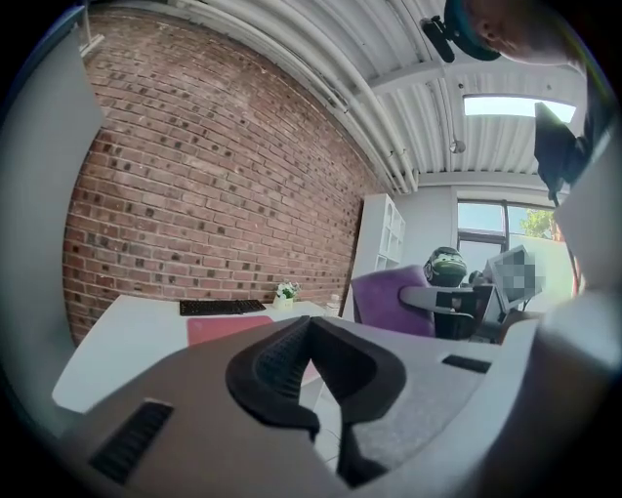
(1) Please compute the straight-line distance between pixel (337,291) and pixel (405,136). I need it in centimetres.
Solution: about 223.5 cm
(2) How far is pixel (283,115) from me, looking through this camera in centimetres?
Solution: about 83.7 cm
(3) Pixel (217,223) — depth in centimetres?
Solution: about 68.7 cm
